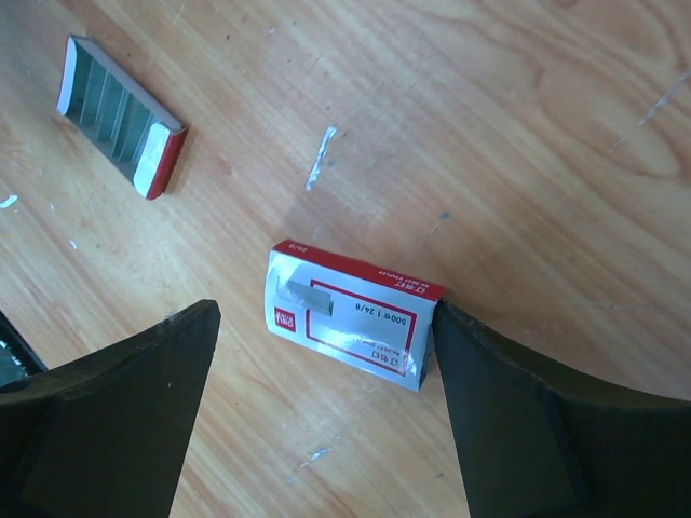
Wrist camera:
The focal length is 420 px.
The arm's lateral step to align the jaws with the white-and-red box @ [361, 313] is 1.3 centimetres right.
